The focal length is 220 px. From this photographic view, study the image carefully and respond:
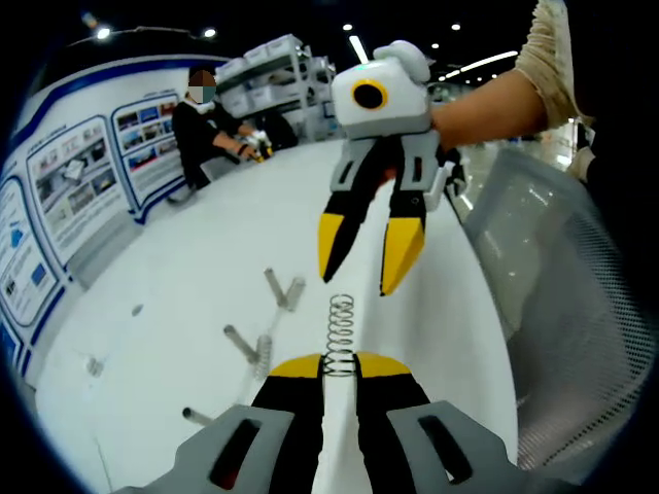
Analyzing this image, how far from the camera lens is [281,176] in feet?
2.719

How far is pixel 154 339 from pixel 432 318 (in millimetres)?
397

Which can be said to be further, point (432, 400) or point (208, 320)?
point (208, 320)

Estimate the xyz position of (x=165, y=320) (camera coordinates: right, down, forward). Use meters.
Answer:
(-0.279, 0.114, 0.272)

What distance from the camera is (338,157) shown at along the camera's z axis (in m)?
0.932

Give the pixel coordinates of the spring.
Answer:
[337, 327]

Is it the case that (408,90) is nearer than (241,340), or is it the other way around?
(408,90)

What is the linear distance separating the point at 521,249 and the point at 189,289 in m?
0.531

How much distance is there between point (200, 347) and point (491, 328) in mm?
349

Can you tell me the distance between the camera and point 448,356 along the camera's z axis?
0.568 feet

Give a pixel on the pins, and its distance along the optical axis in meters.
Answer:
(242, 345), 0.186 meters

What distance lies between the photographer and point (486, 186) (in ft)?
0.930

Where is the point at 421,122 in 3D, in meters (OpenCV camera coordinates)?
(0.067, -0.098, 0.135)

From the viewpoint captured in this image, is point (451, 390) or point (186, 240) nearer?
point (451, 390)

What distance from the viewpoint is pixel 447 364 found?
167mm

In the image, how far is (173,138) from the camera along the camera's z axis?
5.628ft

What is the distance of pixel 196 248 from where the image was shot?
456 mm

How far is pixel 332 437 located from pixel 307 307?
15.8 cm

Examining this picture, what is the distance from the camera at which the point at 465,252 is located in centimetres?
28.3
